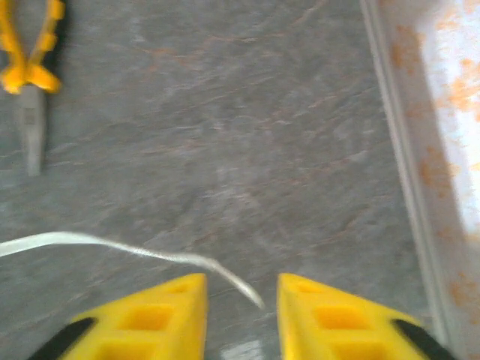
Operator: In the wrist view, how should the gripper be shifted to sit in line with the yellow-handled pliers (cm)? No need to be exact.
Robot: left 16 centimetres / up 4 centimetres
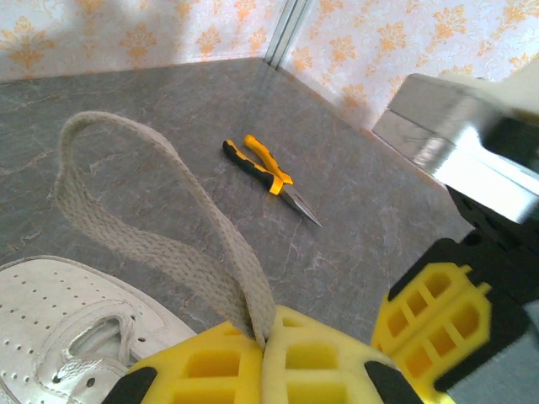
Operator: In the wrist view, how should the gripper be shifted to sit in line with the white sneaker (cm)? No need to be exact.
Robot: left 9 centimetres / down 5 centimetres
